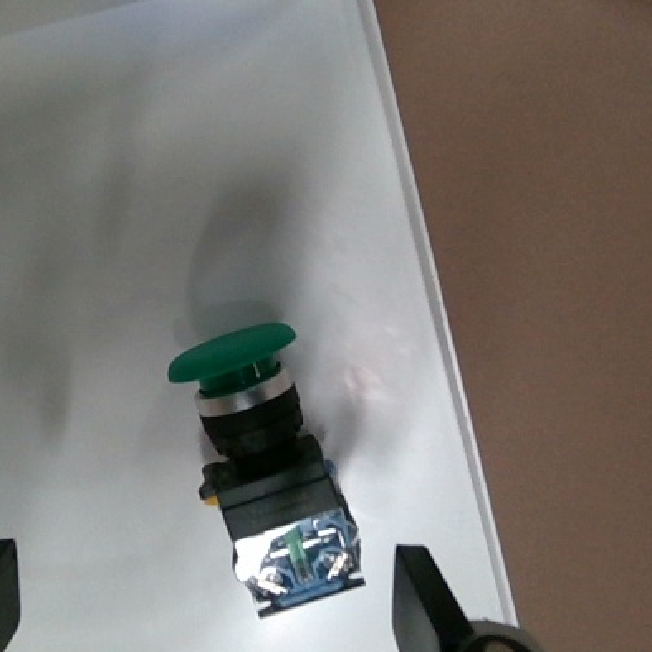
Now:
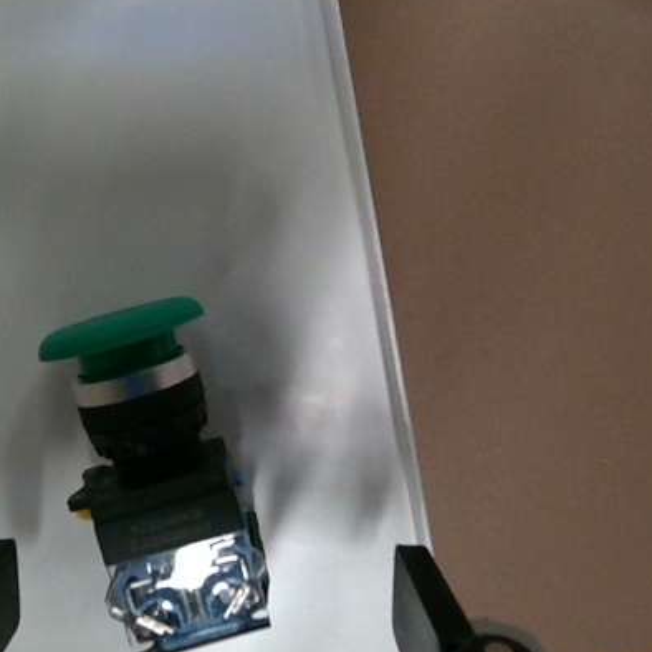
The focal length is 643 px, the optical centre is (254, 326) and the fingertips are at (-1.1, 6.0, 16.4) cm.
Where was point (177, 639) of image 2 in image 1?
[291, 597]
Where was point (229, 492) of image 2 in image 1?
[325, 479]
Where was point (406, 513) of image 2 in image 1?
[469, 491]
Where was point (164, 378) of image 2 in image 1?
[268, 392]
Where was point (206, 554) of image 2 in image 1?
[311, 528]
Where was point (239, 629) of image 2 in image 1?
[340, 588]
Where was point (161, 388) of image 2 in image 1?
[266, 400]
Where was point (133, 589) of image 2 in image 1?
[254, 559]
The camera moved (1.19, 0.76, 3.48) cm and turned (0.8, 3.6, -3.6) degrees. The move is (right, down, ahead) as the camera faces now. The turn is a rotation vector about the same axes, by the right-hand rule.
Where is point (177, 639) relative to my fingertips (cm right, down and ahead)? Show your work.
In image 1: (291, 597)
Lens distortion: small
Without the rotation = (291, 597) rotated by (-0.8, -3.6, 3.6) degrees = (233, 608)
Disparity in x = 233 - 177 = 56 px
Pixels from centre = 233 - 254 = -21 px
Depth = (focal length * move right - pixels from centre * move ahead) / disparity = (643 * 1.19 - (-21) * 3.48) / 56 = (765.17 - (-73.08)) / 56 = 838.25 / 56 = 15.0 cm
Right of the camera = (x - centre x) * depth / focal length = (177 - 254) * 15.0 / 643 = -1.8 cm
Down from the camera = (y - centre y) * depth / focal length = (639 - 326) * 15.0 / 643 = 7.3 cm
From the fingertips = (right, down, depth) - fingertips = (-1.8, 7.3, 15.0) - (-1.1, 6.0, 16.4) = (-0.7, 1.3, -1.4) cm
Between the fingers? maybe
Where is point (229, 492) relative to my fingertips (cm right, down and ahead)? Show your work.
In image 1: (325, 479)
Lens distortion: small
Without the rotation = (325, 479) rotated by (-0.8, -3.6, 3.6) degrees = (275, 491)
Disparity in x = 275 - 229 = 46 px
Pixels from centre = 275 - 254 = 21 px
Depth = (focal length * move right - pixels from centre * move ahead) / disparity = (643 * 1.19 - 21 * 3.48) / 46 = (765.17 - 73.08) / 46 = 692.09 / 46 = 15.0 cm
Right of the camera = (x - centre x) * depth / focal length = (229 - 254) * 15.0 / 643 = -0.6 cm
Down from the camera = (y - centre y) * depth / focal length = (492 - 326) * 15.0 / 643 = 3.9 cm
From the fingertips = (right, down, depth) - fingertips = (-0.6, 3.9, 15.0) - (-1.1, 6.0, 16.4) = (0.5, -2.1, -1.4) cm
Between the fingers? no
